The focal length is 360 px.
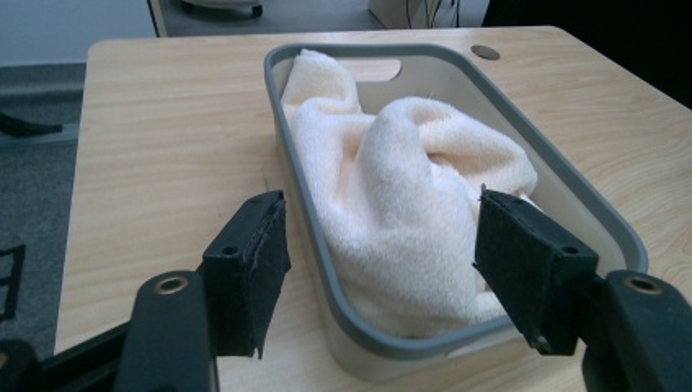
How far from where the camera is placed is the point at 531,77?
53.4 cm

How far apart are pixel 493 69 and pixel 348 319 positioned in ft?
1.64

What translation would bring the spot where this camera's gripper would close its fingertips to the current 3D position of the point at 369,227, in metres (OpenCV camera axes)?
(0.003, 0.010, 0.080)

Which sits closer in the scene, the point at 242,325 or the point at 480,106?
the point at 242,325

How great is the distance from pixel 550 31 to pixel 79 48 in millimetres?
1445

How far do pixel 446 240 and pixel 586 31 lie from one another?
1.16m

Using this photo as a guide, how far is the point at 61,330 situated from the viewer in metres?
0.21

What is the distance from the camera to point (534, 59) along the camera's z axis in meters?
0.58

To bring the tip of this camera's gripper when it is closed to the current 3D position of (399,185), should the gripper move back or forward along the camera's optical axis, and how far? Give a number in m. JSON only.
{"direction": "forward", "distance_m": 0.076}

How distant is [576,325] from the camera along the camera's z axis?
70 millimetres

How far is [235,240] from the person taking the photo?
0.244ft

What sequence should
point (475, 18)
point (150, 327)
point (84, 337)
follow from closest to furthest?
point (150, 327) → point (84, 337) → point (475, 18)

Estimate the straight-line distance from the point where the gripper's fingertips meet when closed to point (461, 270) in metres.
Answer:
0.08

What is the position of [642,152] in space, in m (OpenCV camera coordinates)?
(0.373, -0.055, 0.443)

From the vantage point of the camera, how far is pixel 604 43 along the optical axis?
3.182ft

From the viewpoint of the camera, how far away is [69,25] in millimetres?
1169

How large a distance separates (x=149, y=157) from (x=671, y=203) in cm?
54.0

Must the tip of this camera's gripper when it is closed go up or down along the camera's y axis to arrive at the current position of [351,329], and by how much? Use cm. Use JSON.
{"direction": "down", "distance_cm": 5.1}

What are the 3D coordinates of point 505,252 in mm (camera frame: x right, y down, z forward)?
(39, 14, 88)

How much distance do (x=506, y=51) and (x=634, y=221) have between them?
1.146ft

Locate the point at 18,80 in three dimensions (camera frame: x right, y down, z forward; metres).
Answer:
(-1.120, -0.395, 1.205)

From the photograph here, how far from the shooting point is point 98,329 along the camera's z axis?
21.9cm

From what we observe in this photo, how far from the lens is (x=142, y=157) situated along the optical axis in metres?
0.32

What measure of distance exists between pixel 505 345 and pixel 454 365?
43 mm

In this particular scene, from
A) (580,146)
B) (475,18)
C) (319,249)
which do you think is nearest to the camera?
(319,249)

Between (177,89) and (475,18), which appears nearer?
(177,89)

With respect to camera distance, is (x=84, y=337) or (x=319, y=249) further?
(x=84, y=337)
